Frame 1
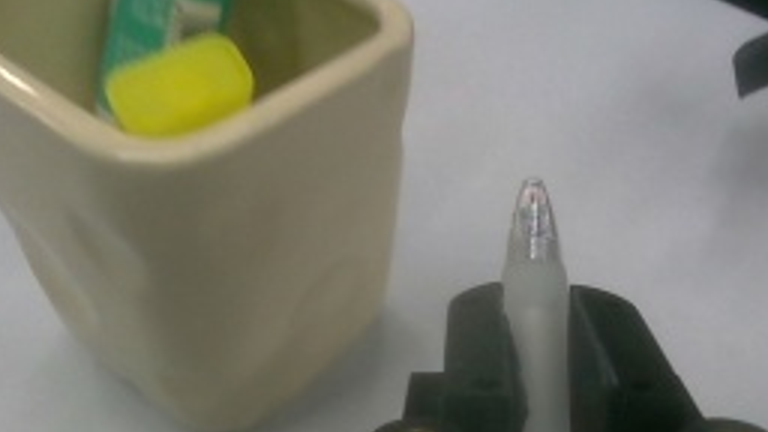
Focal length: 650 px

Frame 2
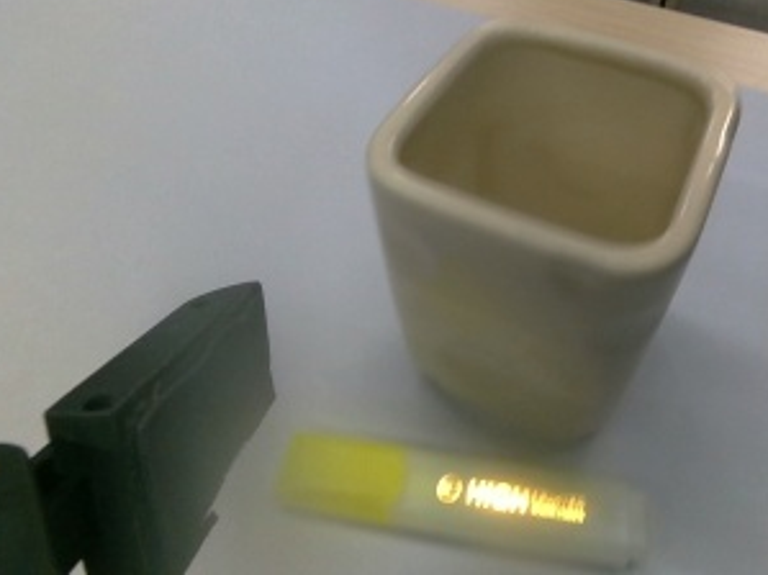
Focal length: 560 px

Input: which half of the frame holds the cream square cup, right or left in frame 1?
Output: Left
